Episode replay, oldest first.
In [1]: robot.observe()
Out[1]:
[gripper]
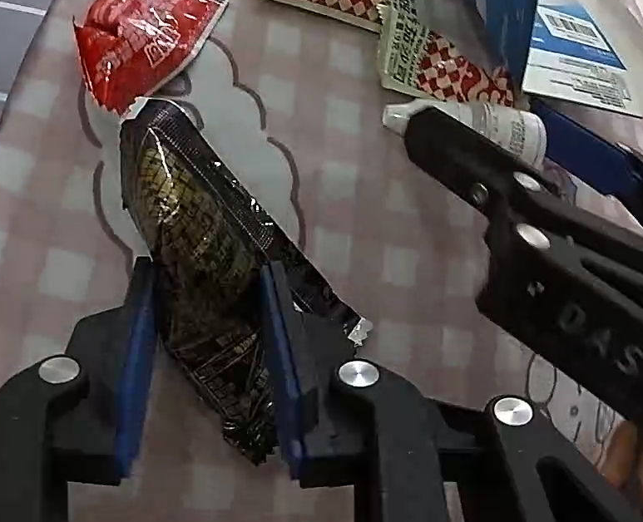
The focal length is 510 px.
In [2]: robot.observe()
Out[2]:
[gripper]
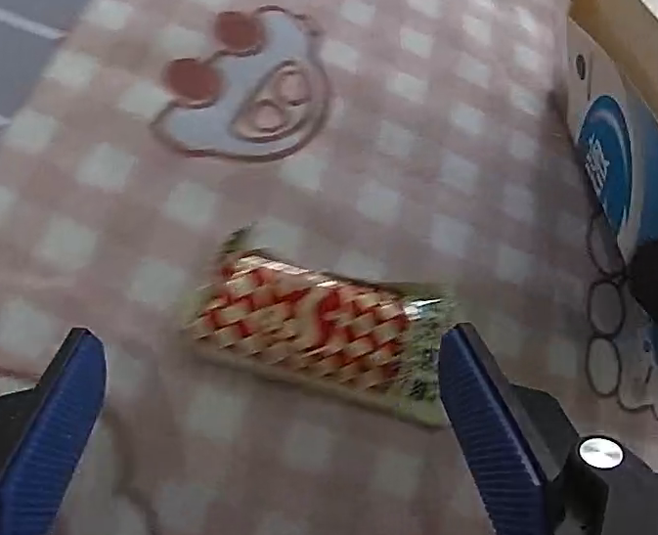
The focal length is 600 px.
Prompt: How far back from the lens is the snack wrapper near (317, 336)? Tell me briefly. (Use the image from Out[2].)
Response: 14.2 centimeters.

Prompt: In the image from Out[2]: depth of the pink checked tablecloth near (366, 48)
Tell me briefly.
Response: 19.4 centimeters.

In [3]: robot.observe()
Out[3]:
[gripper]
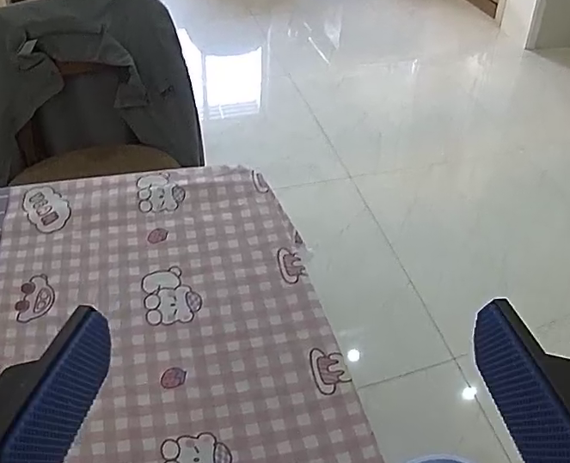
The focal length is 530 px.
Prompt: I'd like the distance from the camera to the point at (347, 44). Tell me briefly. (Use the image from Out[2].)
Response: Close to 19.2 centimeters.

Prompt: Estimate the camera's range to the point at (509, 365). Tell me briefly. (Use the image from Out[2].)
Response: 17.2 centimeters from the camera.

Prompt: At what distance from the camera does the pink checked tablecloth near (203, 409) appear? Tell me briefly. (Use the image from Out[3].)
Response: It's about 47.8 centimeters away.

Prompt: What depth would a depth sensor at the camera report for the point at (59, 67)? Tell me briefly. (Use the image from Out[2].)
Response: The depth is 15.1 centimeters.

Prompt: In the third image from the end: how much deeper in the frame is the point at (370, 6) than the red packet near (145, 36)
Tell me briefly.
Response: Looks like 4.5 centimeters.

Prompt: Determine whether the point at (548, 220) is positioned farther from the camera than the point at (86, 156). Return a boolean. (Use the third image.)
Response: True

